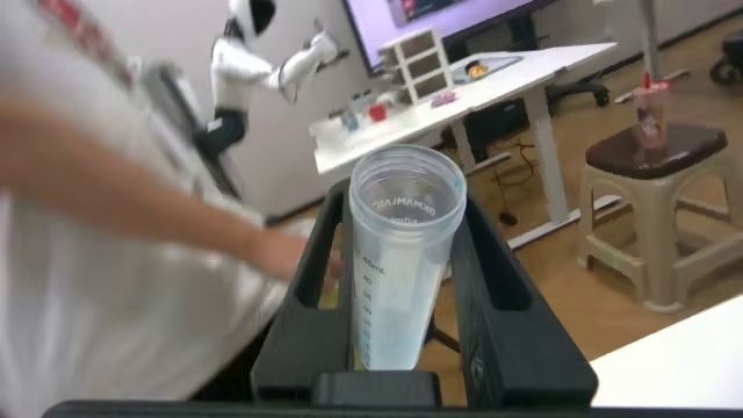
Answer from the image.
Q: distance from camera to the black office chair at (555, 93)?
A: It's roughly 285.4 cm from the lens.
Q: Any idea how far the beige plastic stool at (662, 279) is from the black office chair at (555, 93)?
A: ~214.5 cm
